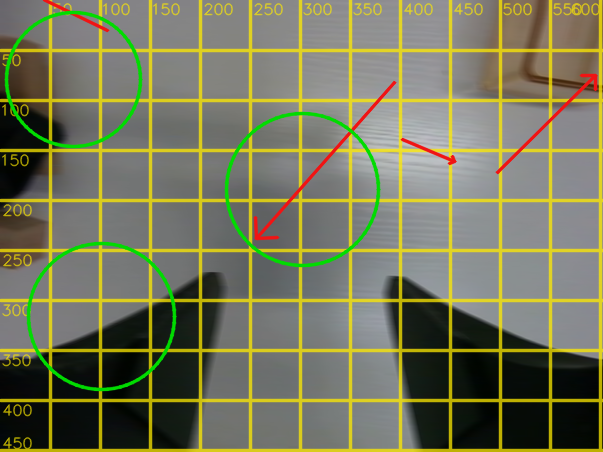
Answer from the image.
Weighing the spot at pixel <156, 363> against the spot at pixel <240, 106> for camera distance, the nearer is the spot at pixel <156, 363>.
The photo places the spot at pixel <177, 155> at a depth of 10 inches.
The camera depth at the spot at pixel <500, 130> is 10 inches.
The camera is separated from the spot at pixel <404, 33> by 10 inches.
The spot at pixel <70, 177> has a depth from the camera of 11 inches.
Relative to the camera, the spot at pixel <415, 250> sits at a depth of 11 inches.
